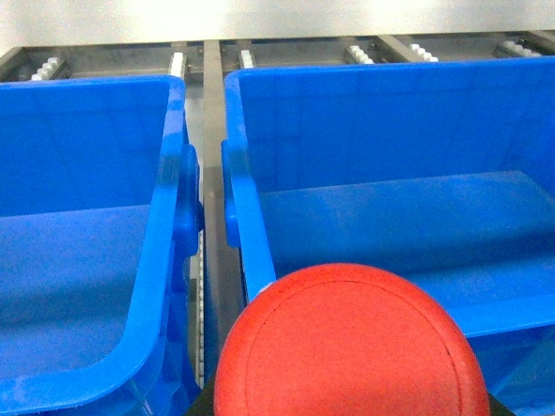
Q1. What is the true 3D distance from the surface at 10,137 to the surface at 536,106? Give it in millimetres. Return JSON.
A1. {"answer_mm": 605}

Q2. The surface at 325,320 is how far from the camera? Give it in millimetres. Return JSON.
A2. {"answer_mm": 74}

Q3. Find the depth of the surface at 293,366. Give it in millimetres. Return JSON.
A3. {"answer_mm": 71}

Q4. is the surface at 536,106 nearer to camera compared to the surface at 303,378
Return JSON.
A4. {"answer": false}

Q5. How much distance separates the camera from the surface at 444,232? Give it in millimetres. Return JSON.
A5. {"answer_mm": 448}

